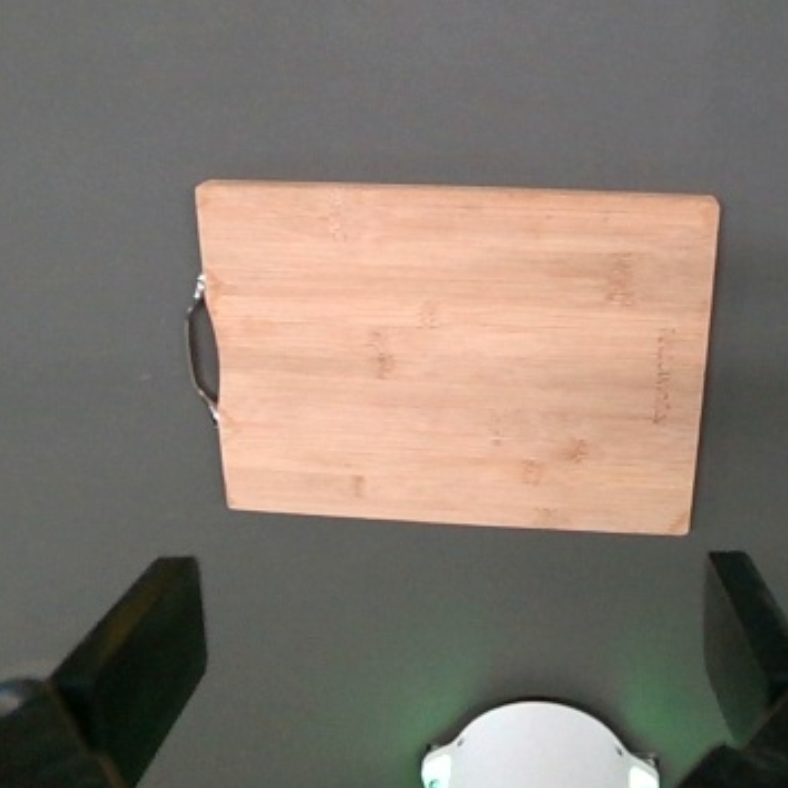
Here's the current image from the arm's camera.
| depth of the cutting board near [447, 354] (meters) | 0.57 |
| the cutting board near [447, 354] side relative to gripper (left/right) | left |
